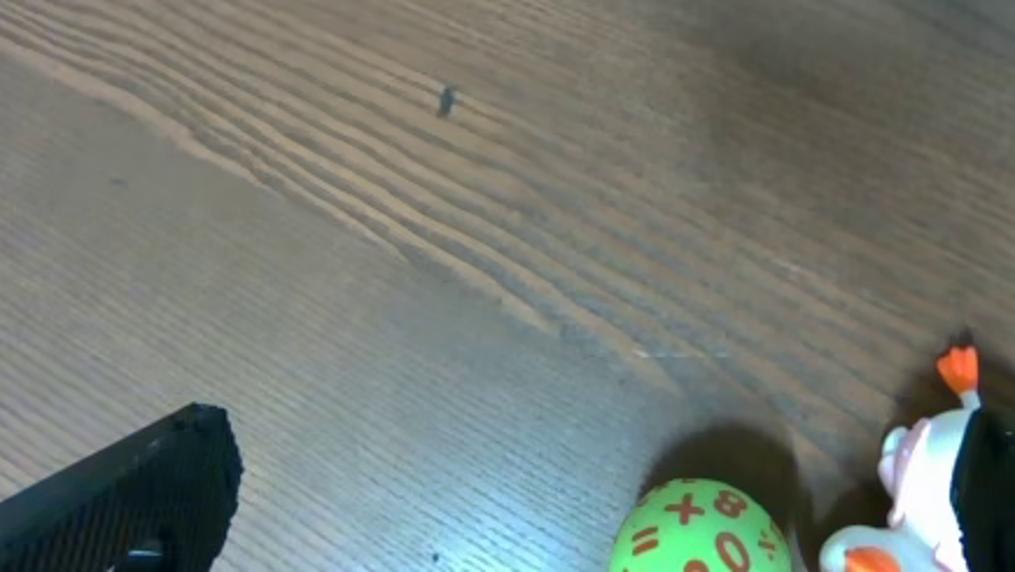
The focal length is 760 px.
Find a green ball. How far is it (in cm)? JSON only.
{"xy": [698, 549], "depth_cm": 25.1}
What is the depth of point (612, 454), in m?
0.315
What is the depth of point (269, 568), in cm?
32.2
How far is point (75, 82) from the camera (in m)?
0.385
